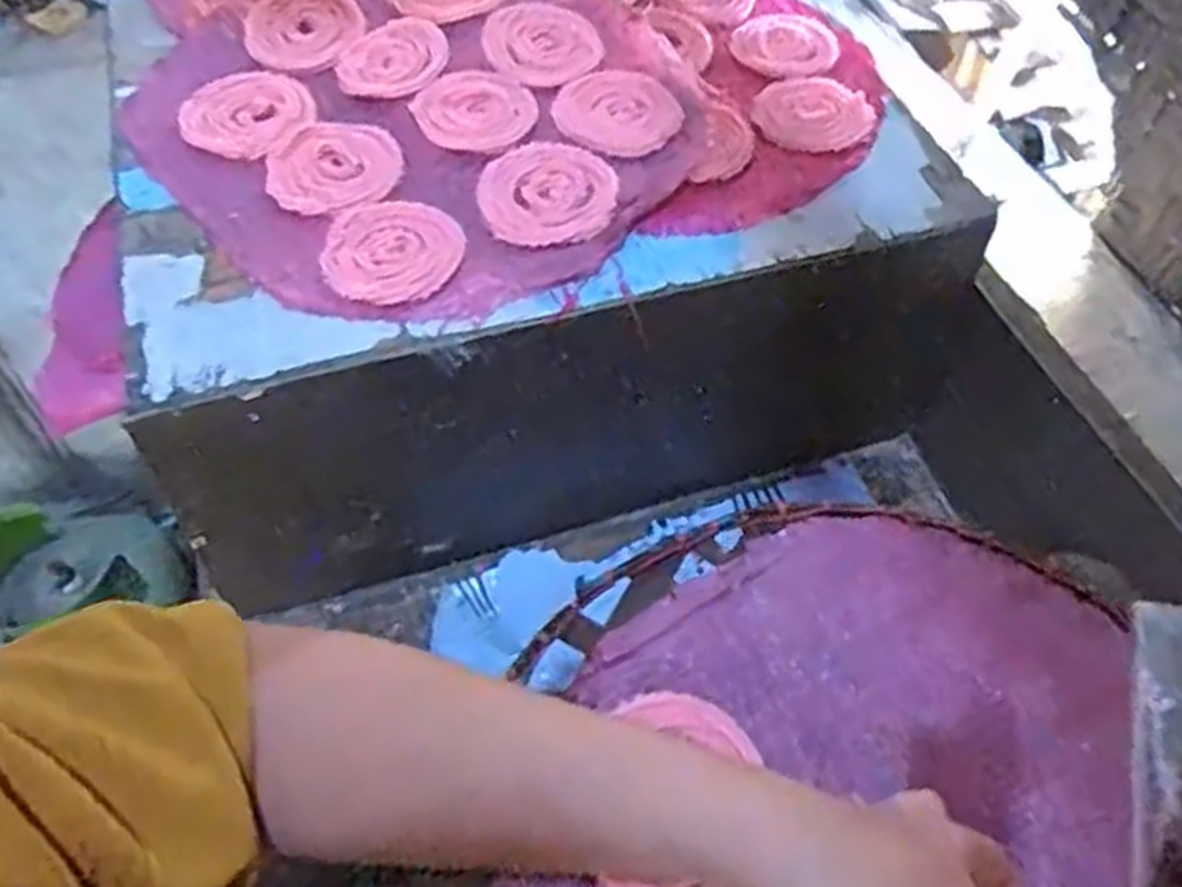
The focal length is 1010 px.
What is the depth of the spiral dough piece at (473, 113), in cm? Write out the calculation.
Edges: (408, 106), (538, 117)
Real span ≈ 8.6 cm
Apparent span = √((538 − 408)² + (117 − 106)²) = 130 px
Distance = focal length × real span / apparent span = 1010 × 8.6 / 130 = 66.8 cm
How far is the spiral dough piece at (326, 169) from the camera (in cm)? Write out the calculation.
Edges: (265, 169), (404, 169)
Real span ≈ 8.7 cm
Apparent span = 404 − 265 = 139 px
Distance = focal length × real span / apparent span = 1010 × 8.7 / 139 = 63.2 cm
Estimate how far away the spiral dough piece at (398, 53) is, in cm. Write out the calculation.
Edges: (343, 92), (444, 33)
Real span ≈ 8.1 cm
Apparent span = √((444 − 343)² + (92 − 33)²) = 117 px
Distance = focal length × real span / apparent span = 1010 × 8.1 / 117 = 69.9 cm
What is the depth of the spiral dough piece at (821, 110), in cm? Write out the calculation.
Edges: (749, 115), (877, 115)
Real span ≈ 8.9 cm
Apparent span = 877 − 749 = 128 px
Distance = focal length × real span / apparent span = 1010 × 8.9 / 128 = 70.2 cm
